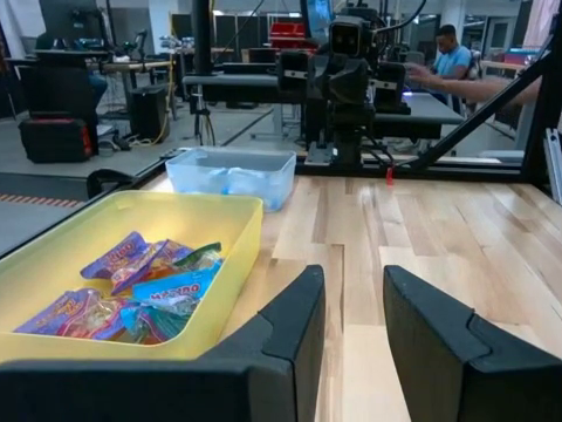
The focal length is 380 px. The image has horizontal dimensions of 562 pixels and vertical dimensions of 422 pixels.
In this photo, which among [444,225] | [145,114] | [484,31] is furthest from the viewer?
[145,114]

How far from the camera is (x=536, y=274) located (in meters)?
0.40

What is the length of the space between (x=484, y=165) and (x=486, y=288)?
1.408 ft

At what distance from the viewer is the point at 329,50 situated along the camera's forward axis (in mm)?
566

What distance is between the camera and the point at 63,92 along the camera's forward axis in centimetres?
398.2

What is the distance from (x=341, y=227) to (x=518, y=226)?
260 mm

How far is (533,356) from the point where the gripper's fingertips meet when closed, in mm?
56

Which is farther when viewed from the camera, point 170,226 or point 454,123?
point 454,123

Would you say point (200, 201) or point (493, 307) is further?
point (200, 201)

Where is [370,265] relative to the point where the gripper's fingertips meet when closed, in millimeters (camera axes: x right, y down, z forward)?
(83, 43, 326)

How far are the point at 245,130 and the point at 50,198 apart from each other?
2268mm

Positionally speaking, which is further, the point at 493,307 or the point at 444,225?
the point at 444,225

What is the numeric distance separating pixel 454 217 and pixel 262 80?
716 mm

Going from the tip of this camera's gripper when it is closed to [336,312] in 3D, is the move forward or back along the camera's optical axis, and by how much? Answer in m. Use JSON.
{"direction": "forward", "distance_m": 0.252}

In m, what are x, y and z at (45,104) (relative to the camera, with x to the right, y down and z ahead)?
(-2.320, -1.049, 3.997)

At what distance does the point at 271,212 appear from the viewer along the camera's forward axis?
0.58 m

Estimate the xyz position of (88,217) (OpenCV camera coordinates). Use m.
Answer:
(-0.212, 0.007, 0.442)

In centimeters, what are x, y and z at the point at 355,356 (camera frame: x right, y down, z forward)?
(6.1, 12.0, 30.6)

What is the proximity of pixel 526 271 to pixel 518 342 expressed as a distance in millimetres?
430

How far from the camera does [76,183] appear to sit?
338.9cm

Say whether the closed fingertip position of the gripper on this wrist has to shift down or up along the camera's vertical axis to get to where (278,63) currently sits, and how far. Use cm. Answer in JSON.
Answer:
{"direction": "up", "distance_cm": 23.9}

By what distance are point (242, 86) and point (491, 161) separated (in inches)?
27.02

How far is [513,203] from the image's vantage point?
599 millimetres

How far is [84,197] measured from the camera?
3072mm

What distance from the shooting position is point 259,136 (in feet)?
15.07

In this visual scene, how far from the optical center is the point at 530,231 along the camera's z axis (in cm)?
50.1

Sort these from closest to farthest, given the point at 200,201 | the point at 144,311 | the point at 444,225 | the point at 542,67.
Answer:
the point at 144,311
the point at 200,201
the point at 444,225
the point at 542,67
